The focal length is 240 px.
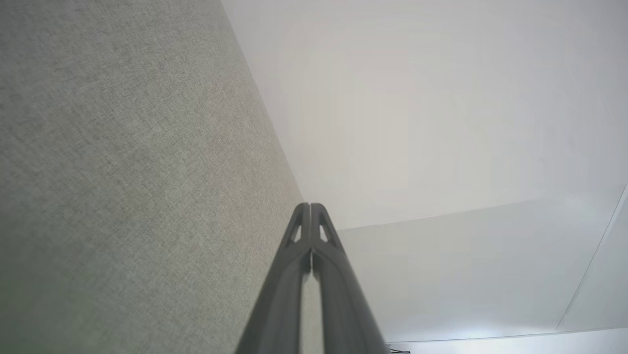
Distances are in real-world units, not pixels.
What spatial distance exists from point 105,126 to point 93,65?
0.04 m

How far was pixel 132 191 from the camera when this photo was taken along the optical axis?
0.14 meters

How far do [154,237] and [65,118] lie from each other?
80 mm

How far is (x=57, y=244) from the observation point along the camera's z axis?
0.10 metres

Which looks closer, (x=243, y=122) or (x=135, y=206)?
(x=135, y=206)

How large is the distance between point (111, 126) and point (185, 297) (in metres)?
0.12

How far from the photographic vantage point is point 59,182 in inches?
4.33

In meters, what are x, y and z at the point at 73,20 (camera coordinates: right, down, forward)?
(-0.134, -0.084, 0.128)

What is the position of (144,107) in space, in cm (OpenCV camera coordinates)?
(-11.3, -4.2, 16.2)

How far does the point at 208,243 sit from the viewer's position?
0.19 m

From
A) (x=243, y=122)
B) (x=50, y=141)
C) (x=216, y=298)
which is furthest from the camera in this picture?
(x=243, y=122)

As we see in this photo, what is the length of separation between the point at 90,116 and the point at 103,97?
0.051 feet

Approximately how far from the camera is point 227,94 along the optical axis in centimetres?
27.0

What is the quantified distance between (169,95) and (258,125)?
15.5 cm

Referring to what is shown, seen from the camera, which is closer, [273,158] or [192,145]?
[192,145]

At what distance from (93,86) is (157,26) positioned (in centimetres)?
8.8

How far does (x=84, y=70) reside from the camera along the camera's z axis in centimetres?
12.9

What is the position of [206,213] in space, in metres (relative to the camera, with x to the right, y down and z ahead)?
(-0.085, 0.036, 0.195)

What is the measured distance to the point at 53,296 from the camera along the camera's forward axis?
0.10 meters

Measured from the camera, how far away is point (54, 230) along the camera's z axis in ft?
0.35

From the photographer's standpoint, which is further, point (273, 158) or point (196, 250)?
point (273, 158)

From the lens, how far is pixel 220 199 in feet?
0.70

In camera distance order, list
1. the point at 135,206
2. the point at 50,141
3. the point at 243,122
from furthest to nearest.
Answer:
the point at 243,122, the point at 135,206, the point at 50,141
